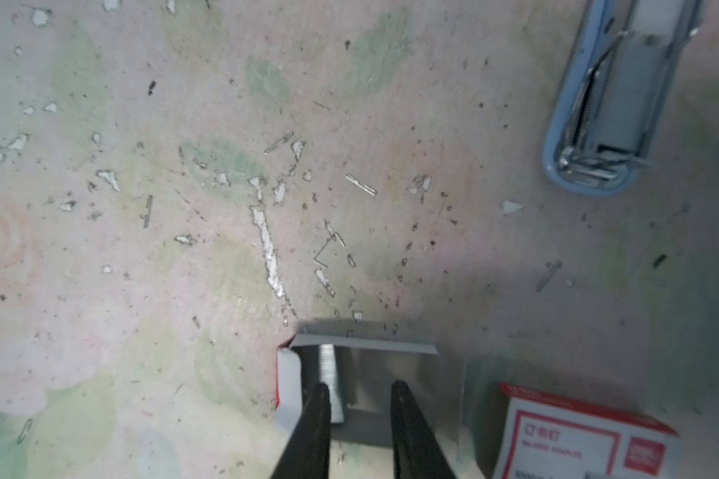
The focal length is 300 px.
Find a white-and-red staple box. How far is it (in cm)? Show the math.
Location: (583, 437)
Endpoints: (502, 432), (681, 445)
Apparent span = sqrt((681 - 502)^2 + (445 - 432)^2) = 179 px
True span: about 5.2 cm
Depth = focal length * true span / apparent span = 300 * 5.2 / 179 = 8.7 cm
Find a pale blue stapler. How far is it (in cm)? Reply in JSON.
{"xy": [615, 86], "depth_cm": 8.4}
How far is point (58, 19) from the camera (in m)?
0.114
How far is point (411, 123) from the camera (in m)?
0.104
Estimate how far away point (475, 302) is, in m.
0.105
